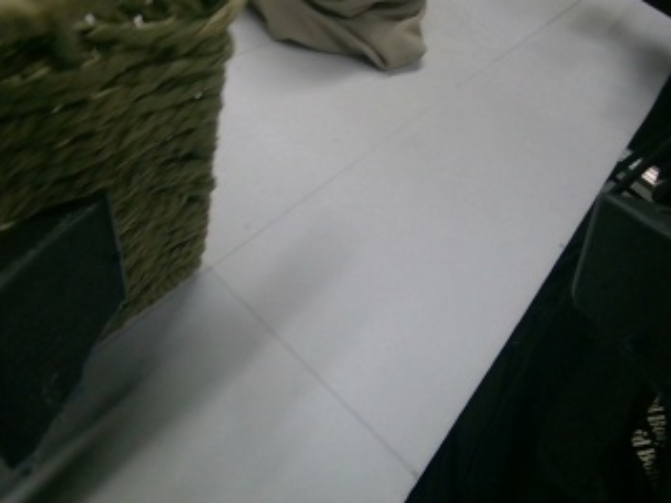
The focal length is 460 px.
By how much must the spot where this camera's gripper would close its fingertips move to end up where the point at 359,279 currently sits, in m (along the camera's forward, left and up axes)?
(0.087, -0.009, -0.017)

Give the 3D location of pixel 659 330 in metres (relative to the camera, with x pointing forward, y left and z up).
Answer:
(0.074, -0.052, -0.013)

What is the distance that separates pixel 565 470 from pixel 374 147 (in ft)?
0.594

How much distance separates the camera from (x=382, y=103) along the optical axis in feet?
0.871

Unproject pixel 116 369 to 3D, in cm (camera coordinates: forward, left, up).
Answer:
(14.6, 7.2, -3.9)

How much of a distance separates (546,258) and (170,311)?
0.185 meters

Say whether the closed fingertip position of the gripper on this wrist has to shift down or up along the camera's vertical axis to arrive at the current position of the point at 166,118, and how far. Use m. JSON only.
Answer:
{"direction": "up", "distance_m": 0.024}

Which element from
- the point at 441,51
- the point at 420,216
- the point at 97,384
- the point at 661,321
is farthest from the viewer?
the point at 441,51

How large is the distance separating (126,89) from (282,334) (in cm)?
11.0

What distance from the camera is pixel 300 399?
16.0 cm

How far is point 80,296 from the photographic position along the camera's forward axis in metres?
0.072

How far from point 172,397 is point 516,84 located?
0.992 feet

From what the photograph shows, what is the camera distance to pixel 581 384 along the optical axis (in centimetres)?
23.5

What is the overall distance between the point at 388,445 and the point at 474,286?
0.087 metres

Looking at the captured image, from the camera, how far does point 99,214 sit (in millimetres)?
76

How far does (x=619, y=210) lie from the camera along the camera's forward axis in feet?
0.267

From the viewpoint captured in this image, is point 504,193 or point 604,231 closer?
point 604,231

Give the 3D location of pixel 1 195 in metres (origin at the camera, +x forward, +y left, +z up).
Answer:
(0.075, 0.057, 0.009)

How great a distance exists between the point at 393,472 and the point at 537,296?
0.418ft

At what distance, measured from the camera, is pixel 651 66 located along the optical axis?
0.407 meters

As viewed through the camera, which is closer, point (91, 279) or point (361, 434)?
point (91, 279)

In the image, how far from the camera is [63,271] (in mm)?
67

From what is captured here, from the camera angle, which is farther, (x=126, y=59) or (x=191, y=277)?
(x=191, y=277)

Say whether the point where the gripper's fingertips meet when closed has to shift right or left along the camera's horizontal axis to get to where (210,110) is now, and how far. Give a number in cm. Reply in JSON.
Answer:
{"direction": "left", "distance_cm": 3.0}

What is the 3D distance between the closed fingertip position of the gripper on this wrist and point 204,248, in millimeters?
71

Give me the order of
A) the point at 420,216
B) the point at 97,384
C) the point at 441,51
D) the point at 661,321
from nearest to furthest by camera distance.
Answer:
1. the point at 661,321
2. the point at 97,384
3. the point at 420,216
4. the point at 441,51

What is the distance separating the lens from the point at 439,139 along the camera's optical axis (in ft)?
0.865
